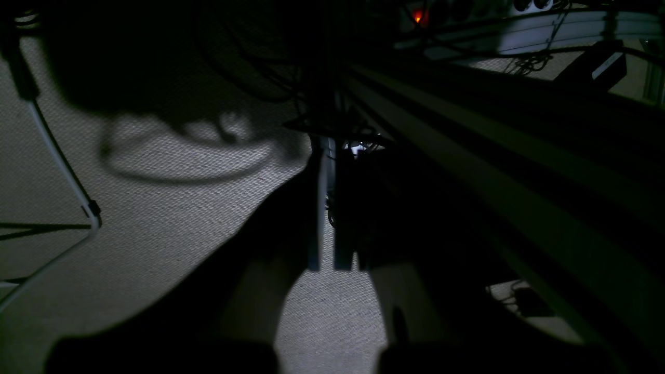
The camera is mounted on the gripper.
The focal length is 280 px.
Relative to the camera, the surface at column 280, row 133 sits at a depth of 61.8 centimetres.
